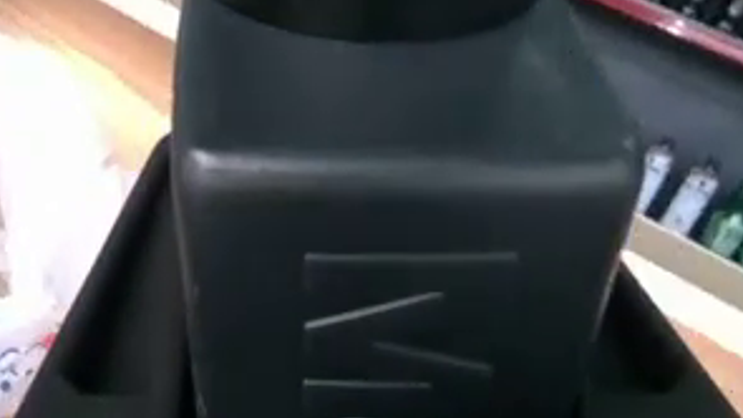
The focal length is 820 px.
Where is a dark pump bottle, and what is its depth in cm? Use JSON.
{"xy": [384, 64], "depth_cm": 6.7}
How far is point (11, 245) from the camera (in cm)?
42.6
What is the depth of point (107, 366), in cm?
8.4
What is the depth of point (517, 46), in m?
0.069
